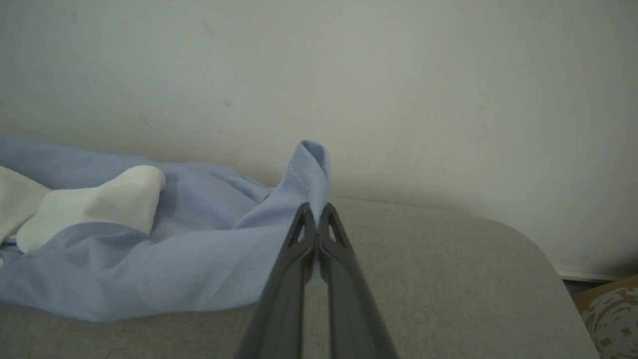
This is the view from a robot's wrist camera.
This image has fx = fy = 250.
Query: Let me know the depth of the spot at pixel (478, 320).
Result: 0.229 meters from the camera.
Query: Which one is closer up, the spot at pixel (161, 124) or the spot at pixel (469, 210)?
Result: The nearer one is the spot at pixel (161, 124).
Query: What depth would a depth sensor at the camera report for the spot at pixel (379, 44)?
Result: It's 0.240 meters away.
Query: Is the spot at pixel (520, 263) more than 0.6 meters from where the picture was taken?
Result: nope
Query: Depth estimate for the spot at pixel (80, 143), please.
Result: About 0.393 meters.
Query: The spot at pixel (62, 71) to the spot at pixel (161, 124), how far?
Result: My estimate is 0.125 meters.
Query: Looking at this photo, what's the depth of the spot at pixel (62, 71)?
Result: The camera is 0.289 meters from the spot at pixel (62, 71).
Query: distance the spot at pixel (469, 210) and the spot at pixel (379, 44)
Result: Around 0.355 meters, point to point.
